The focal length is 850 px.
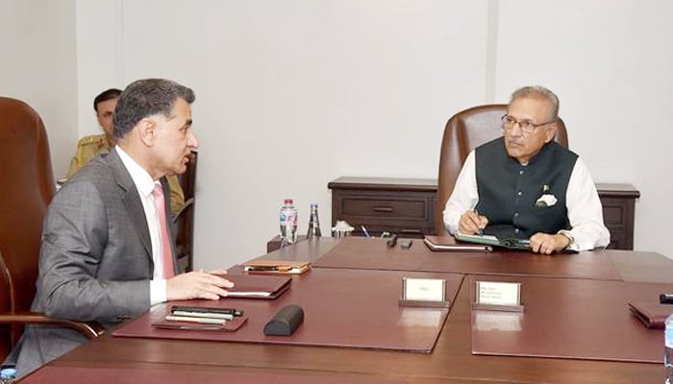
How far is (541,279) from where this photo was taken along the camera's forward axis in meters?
2.51

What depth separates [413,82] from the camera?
5.57 metres

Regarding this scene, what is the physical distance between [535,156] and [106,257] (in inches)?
81.1

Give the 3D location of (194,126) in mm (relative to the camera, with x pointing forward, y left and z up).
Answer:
(5816, 966, 449)

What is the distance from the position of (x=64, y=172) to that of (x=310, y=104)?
1726mm

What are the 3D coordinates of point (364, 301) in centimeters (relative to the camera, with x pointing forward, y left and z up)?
(213, -7, -28)

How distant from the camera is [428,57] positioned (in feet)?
18.1

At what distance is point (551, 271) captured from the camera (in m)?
2.67

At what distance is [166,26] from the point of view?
5.81 meters

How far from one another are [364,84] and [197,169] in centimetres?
129

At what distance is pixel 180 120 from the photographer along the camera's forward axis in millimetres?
2578

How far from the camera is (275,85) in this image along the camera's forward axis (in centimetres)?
573

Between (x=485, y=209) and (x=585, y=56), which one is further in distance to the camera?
(x=585, y=56)

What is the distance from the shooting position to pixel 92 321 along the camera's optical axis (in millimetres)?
2346

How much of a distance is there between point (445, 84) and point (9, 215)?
347cm

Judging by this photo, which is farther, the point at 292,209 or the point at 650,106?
the point at 650,106

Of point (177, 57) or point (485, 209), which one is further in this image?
point (177, 57)

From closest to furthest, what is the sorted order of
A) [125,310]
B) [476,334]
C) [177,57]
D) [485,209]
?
[476,334] → [125,310] → [485,209] → [177,57]

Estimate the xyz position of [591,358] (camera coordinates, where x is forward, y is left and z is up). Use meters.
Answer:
(1.67, -0.50, -0.33)

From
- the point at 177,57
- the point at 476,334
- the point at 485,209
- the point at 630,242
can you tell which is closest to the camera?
the point at 476,334

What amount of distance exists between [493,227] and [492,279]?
1303 millimetres

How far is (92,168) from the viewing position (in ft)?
8.05

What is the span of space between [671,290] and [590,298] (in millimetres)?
307
